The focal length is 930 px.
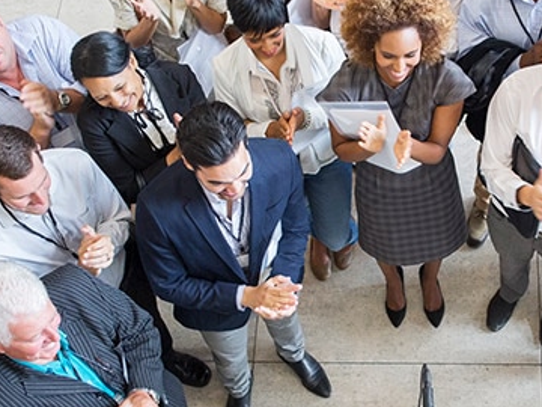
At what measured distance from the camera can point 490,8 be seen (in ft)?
12.1

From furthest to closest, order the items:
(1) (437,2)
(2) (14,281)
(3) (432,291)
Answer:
1. (3) (432,291)
2. (1) (437,2)
3. (2) (14,281)

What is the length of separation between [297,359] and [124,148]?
3.94ft

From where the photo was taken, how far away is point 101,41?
3.32 metres

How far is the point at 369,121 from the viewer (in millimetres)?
3488

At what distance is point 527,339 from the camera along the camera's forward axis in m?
4.16

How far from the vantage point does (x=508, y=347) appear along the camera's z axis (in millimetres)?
4156

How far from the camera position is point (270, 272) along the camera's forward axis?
139 inches

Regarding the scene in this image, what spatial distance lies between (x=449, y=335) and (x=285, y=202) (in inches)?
50.7

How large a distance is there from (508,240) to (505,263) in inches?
6.3

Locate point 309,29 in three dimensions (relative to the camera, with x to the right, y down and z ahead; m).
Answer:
(0.15, -0.67, 3.63)

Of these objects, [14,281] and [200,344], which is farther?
[200,344]

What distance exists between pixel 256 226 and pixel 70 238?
26.5 inches

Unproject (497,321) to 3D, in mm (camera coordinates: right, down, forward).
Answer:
(1032, 538, 4172)

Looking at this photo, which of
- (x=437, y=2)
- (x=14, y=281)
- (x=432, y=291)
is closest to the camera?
(x=14, y=281)

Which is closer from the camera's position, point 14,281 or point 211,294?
point 14,281

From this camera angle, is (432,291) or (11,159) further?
(432,291)

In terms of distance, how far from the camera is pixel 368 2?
10.7 ft

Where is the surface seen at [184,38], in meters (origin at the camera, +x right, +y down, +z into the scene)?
(-0.38, -0.72, 4.24)

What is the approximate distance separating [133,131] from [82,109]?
21cm

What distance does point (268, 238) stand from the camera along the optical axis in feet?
11.2

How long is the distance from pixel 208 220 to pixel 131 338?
18.5 inches

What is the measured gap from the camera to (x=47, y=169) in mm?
3311
